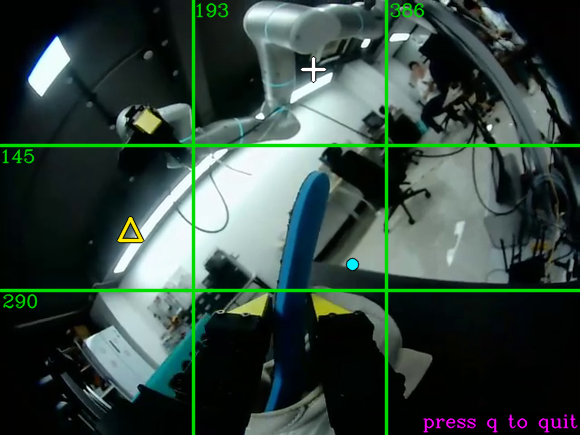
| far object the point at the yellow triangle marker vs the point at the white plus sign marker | the point at the white plus sign marker |
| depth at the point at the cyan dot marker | 7.0 ft |
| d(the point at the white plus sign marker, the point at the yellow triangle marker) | 15.8 ft |
